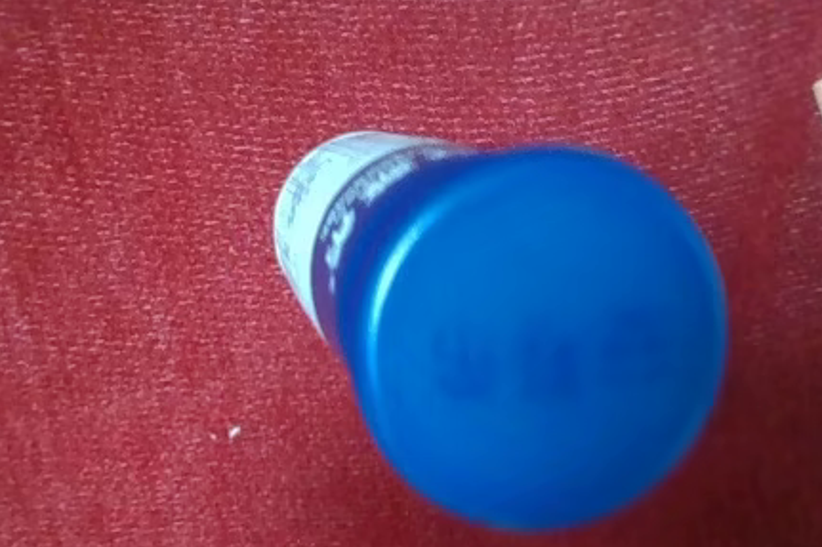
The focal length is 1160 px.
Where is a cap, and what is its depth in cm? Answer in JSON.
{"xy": [531, 328], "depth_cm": 14.8}
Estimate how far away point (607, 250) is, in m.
0.15
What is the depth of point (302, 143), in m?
0.31
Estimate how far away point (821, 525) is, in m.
0.36
